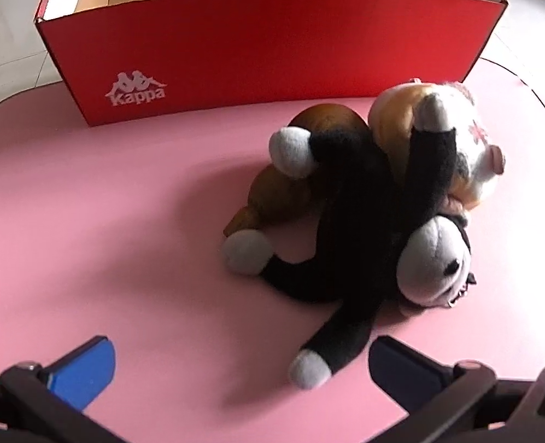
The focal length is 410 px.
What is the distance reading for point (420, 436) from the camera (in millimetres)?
67

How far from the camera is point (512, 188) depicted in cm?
28.5

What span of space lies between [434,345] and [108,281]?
0.650 ft

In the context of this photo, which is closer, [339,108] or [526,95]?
[339,108]

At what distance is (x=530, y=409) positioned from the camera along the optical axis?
0.070m

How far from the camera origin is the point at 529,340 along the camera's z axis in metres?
0.217

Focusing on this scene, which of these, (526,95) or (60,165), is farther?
(526,95)

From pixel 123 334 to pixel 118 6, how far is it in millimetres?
191

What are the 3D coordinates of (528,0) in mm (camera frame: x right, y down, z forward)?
(1003, -867, 1178)

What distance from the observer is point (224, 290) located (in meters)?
0.230

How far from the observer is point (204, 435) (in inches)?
7.29

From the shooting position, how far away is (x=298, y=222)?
0.836ft

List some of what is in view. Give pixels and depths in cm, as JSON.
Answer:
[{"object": "pink table", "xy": [107, 219], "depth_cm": 25.5}, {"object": "black-and-white plush monkey", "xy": [359, 219], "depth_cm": 19.9}, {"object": "red cardboard box", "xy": [255, 49], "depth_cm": 26.0}, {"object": "orange-and-white plush", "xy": [470, 155], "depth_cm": 18.9}]

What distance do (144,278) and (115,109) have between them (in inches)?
5.53

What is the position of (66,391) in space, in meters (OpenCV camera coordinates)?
(-0.059, 0.049, 0.100)

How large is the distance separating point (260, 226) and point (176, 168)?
0.082 m

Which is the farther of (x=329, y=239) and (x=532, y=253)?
(x=532, y=253)

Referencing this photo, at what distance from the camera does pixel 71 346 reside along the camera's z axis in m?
0.207
